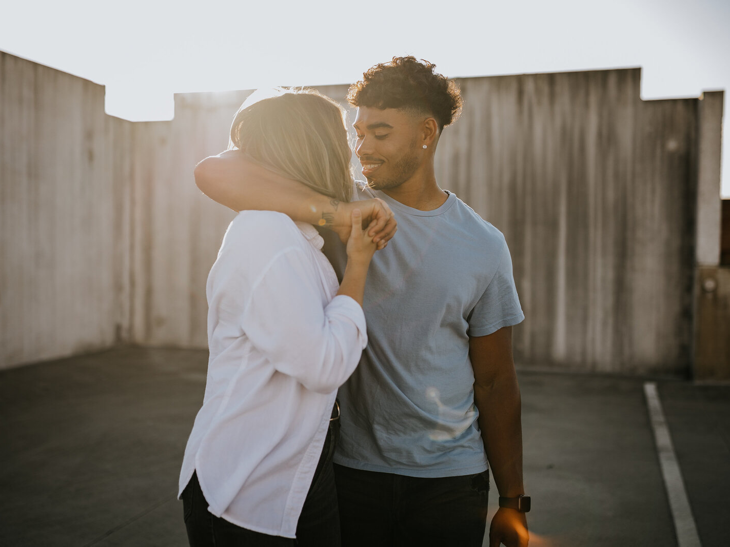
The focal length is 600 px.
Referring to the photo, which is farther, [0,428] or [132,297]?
[132,297]

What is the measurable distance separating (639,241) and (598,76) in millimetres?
2244

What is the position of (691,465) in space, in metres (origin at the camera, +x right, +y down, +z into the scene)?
(2.49, 1.47, 4.61)

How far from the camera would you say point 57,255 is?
8.22 meters

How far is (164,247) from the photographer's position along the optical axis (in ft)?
30.9

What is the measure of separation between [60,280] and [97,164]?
6.12 ft

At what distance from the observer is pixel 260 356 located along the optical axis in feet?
3.82

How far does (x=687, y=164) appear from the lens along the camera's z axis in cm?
776

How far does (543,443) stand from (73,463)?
3698mm

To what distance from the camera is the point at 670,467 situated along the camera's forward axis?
14.9 feet

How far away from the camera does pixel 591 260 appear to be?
7959 mm

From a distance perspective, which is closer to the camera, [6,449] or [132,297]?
[6,449]

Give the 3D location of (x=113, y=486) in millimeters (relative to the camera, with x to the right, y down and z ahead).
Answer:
(-1648, 1395, 3867)

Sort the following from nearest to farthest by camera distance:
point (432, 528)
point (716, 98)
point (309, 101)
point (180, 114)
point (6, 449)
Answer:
point (309, 101)
point (432, 528)
point (6, 449)
point (716, 98)
point (180, 114)

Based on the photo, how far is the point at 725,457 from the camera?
4.79 m

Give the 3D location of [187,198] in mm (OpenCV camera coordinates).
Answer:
(-2793, -1187, 9309)

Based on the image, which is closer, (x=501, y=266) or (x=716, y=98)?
(x=501, y=266)

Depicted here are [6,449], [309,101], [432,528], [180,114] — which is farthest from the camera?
[180,114]

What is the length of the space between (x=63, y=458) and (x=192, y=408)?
1.58m

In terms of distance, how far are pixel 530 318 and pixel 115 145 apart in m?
6.79

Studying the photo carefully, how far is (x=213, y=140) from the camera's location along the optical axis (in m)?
9.22

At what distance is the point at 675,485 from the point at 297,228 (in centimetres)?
406

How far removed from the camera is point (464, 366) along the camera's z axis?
5.60ft
